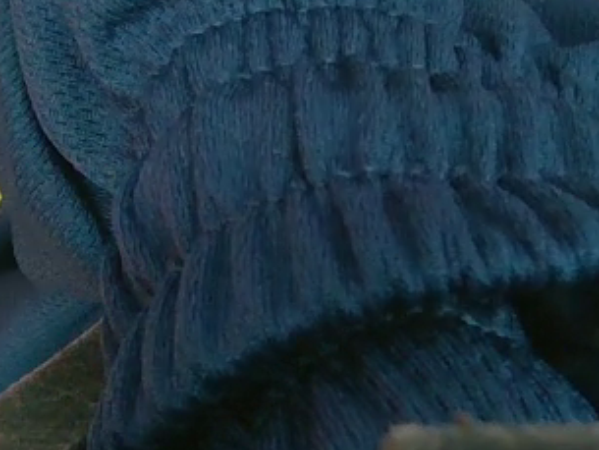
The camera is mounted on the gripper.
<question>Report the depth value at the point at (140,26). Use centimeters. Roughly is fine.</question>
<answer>10 centimeters from the camera.</answer>
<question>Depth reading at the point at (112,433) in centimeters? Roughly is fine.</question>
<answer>It's 7 centimeters away.</answer>
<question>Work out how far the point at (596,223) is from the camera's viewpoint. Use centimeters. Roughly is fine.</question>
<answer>Roughly 8 centimeters from the viewpoint.</answer>
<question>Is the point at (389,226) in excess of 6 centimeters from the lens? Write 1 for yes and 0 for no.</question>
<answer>1</answer>
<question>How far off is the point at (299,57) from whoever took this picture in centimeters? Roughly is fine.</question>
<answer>Close to 9 centimeters.</answer>
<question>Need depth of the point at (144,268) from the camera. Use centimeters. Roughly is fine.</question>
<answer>I'd estimate 9 centimeters.</answer>
